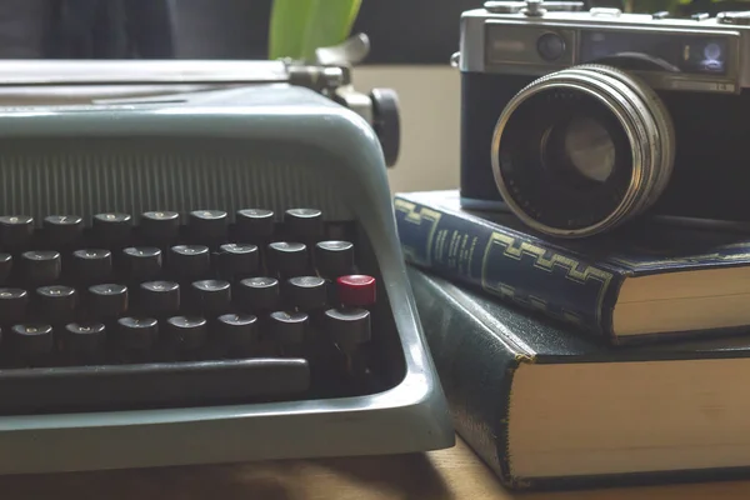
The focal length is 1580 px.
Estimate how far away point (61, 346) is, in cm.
54.1
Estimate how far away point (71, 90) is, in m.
0.66
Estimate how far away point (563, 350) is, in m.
0.53
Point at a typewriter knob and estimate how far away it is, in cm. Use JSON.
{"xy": [386, 123], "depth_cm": 66.4}
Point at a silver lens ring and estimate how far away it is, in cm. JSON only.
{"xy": [634, 126], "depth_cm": 55.8}
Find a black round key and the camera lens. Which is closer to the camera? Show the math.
Black round key: pixel (348, 326), depth ≈ 53.4 cm
Camera lens: pixel (583, 150), depth ≈ 60.6 cm
Depths: 53.4 < 60.6
Closer: black round key
